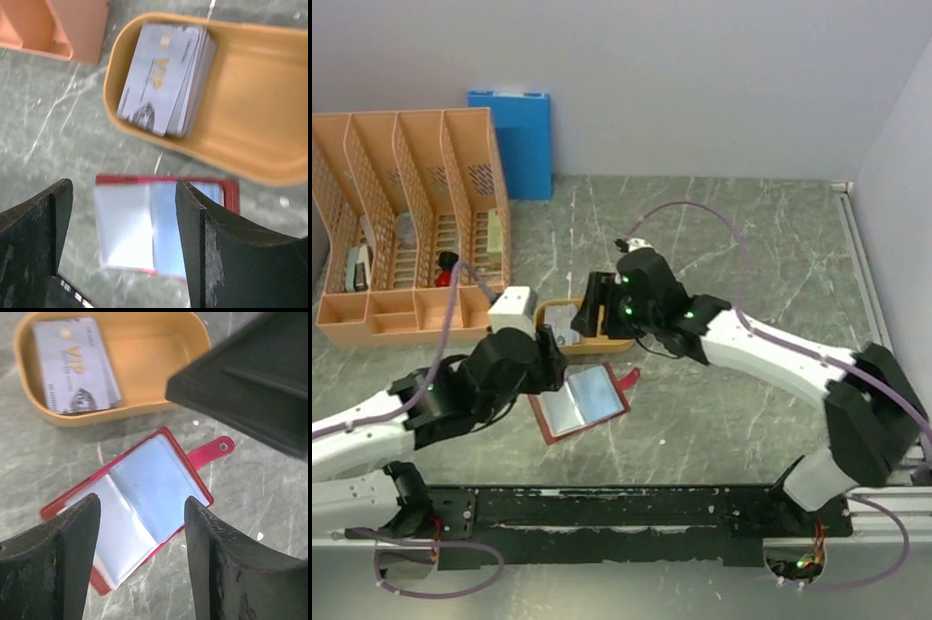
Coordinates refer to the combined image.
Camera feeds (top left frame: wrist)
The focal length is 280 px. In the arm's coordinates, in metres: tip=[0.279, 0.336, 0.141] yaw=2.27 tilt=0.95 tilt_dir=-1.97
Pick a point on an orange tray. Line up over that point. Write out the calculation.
Orange tray: pixel (280, 102)
Going straight down, the gripper lands at: (204, 165)
Error right in the picture ≈ 0.063 m
Error up in the picture ≈ 0.054 m
Picture right, in the arm's axes = (cos(yaw), sin(yaw)) = (cos(2.27), sin(2.27)) = (-0.644, 0.765)
Picture up, in the arm's axes = (-sin(yaw), cos(yaw)) = (-0.765, -0.644)
Move = error right * picture right + error up * picture up = 0.063 * (-0.644, 0.765) + 0.054 * (-0.765, -0.644) = (-0.082, 0.013) m
Target = tip + move = (0.279, 0.336) + (-0.082, 0.013) = (0.197, 0.349) m
Distance to move = sqrt((-0.082)^2 + 0.013^2) = 0.083 m
Lined up already (within 0.02 m)? 0.083 >= 0.02, so no
